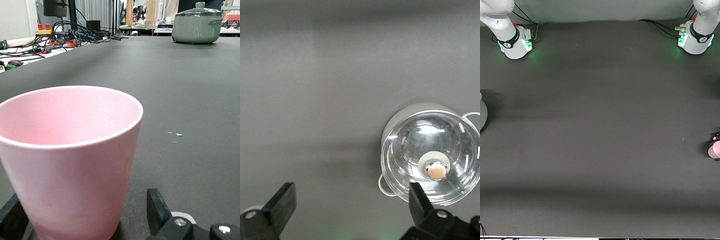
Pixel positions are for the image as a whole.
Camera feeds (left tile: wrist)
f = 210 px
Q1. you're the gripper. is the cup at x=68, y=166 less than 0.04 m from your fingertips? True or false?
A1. False.

